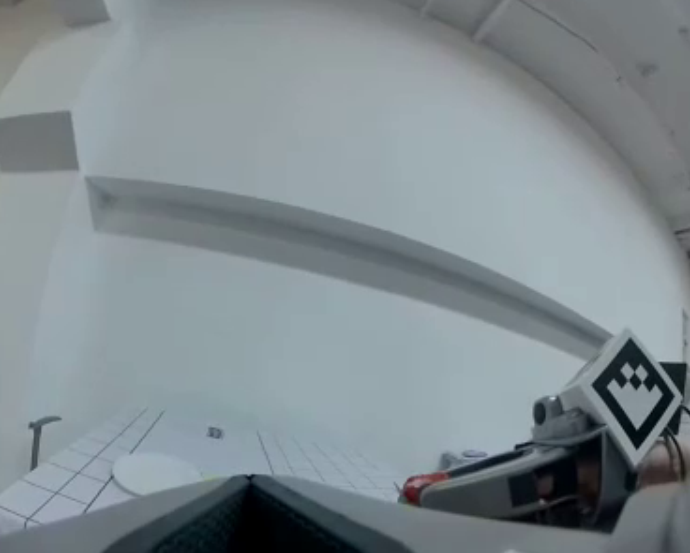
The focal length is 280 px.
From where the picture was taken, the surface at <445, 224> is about 111.2 centimetres away.
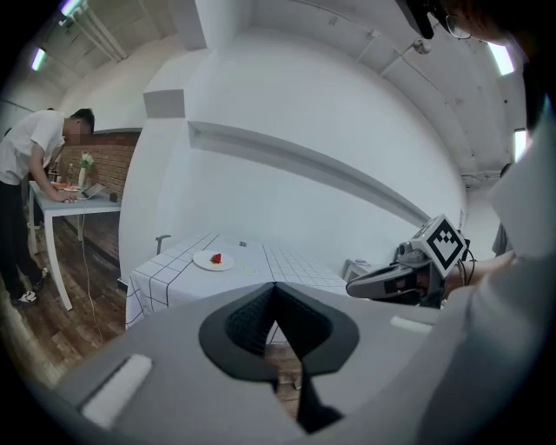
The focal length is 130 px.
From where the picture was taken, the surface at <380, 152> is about 90.8 centimetres away.
